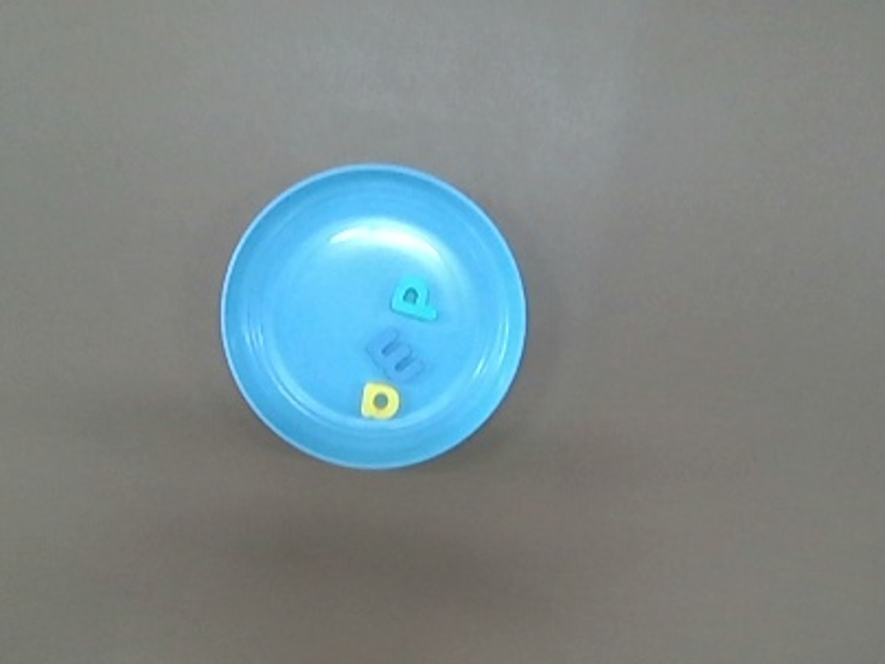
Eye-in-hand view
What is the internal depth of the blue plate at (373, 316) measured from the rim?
0.018 m
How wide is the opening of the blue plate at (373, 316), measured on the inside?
0.183 m
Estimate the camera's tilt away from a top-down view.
7°
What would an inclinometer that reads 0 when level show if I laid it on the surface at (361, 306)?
1°
